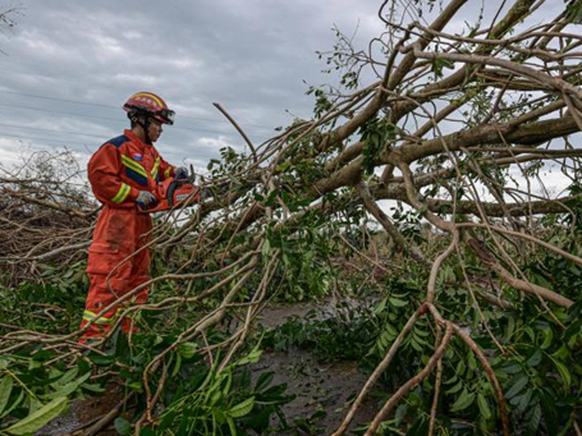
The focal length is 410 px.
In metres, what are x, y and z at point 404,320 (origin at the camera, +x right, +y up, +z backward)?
(0.55, -0.49, -1.90)

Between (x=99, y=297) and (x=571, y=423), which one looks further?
(x=99, y=297)

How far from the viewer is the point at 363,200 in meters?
2.91

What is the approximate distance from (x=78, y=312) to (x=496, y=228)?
3144 mm

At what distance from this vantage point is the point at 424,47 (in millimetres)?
2418

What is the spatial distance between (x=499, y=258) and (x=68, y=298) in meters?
3.14

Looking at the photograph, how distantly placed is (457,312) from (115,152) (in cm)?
288

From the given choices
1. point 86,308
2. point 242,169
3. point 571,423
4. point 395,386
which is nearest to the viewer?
point 571,423

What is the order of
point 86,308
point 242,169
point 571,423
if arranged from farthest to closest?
point 86,308 → point 242,169 → point 571,423

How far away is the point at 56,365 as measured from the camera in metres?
1.78

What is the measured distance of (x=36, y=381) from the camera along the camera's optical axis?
1.40 metres

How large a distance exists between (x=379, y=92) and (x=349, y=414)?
70.6 inches

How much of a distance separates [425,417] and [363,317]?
1.72 m

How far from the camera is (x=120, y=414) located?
76.4 inches

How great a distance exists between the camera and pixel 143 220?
12.0ft

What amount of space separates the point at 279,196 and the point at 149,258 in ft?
6.62

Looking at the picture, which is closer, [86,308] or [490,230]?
[490,230]

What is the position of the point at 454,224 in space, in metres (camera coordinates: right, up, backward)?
(0.59, -0.02, -1.40)

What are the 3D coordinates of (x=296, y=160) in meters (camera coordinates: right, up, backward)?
(0.06, 0.36, -2.65)

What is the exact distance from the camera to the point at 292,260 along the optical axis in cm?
186

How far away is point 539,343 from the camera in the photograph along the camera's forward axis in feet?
4.24

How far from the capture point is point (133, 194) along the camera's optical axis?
11.3 ft
